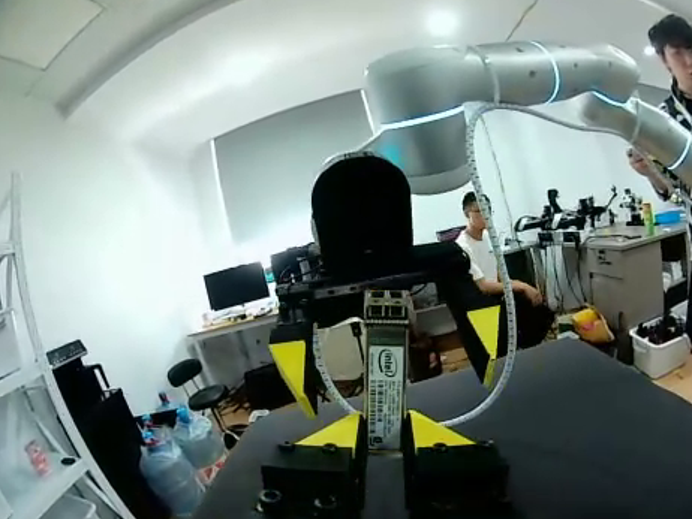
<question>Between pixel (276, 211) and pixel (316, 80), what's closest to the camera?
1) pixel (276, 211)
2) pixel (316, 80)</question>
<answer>2</answer>
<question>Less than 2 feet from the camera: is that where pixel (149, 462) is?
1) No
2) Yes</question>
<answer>1</answer>
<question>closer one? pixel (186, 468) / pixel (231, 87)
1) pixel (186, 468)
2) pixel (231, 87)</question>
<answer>1</answer>
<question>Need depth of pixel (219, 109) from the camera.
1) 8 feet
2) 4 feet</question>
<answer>1</answer>
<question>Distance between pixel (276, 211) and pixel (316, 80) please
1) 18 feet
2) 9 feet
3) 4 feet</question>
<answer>3</answer>
